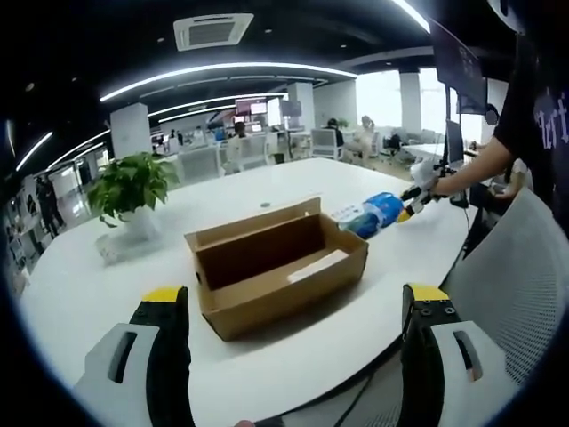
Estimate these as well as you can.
Locate the blue pack with one point. <379, 212>
What is the distance between the camera and the point at <383, 140>? Approx. 4.36 m.
Which is further off, the open brown cardboard shoe box @ <276, 267> or the point at <316, 103>? The point at <316, 103>.
Seen from the camera, which is farther off, the point at <319, 346> or the potted plant? The potted plant.
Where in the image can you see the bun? Not in frame.
How much larger is the depth of the point at <268, 92> than that of the point at <356, 342>? Approx. 6.14 m.
